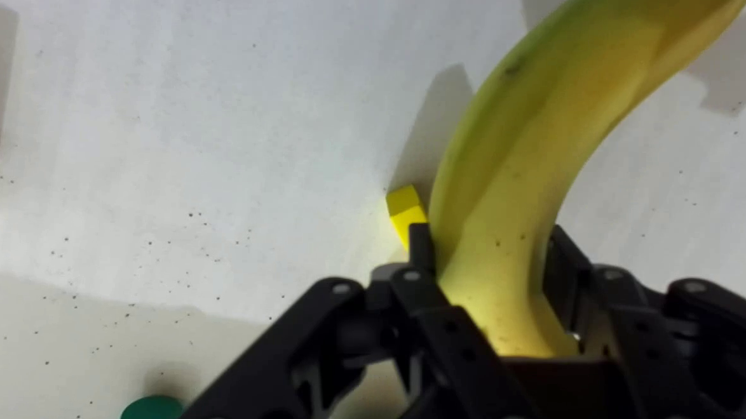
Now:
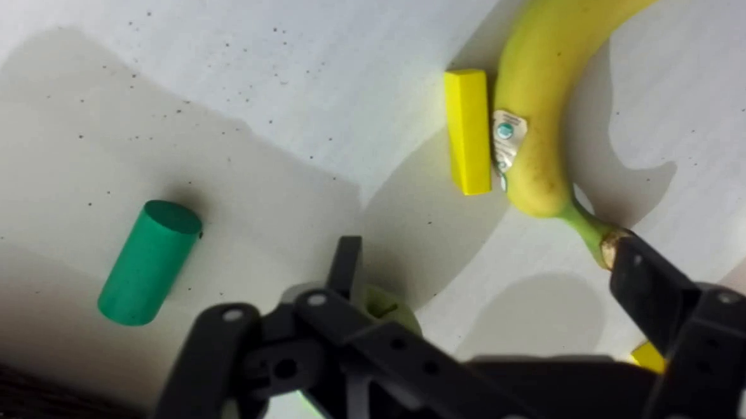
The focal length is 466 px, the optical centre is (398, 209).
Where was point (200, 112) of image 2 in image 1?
[147, 309]
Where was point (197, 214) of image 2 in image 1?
[177, 399]
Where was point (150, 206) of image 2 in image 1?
[127, 415]
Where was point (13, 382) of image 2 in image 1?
out of view
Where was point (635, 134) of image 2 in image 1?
[612, 194]
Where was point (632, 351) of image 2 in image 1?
hidden
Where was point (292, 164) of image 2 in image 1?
[254, 329]
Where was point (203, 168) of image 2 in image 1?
[170, 357]
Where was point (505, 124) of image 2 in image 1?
hidden
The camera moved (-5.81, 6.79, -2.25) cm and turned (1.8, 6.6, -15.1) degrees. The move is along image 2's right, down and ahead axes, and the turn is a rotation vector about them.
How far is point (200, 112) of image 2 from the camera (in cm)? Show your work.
Same point in image 1: (147, 309)
Lens distortion: small
Corrected for the turn = (147, 309) rotated by (-1.8, -6.6, 15.1) degrees = (50, 250)
Disparity in x = 50 - 200 = -150 px
Pixels from centre = 50 - 398 = -348 px
Depth = (focal length × move right - pixels from centre × move ahead) / disparity = (466 × (-5.81) - (-348) × (-2.25)) / (-150) = (-2707.46 - 783) / (-150) = -3490.46 / (-150) = 23.3 cm
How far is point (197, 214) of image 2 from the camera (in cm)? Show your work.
Same point in image 1: (177, 399)
Lens distortion: small
Corrected for the turn = (177, 399) rotated by (-1.8, -6.6, 15.1) degrees = (56, 353)
Disparity in x = 56 - 197 = -141 px
Pixels from centre = 56 - 398 = -342 px
Depth = (focal length × move right - pixels from centre × move ahead) / disparity = (466 × (-5.81) - (-342) × (-2.25)) / (-141) = (-2707.46 - 769.5) / (-141) = -3476.96 / (-141) = 24.7 cm
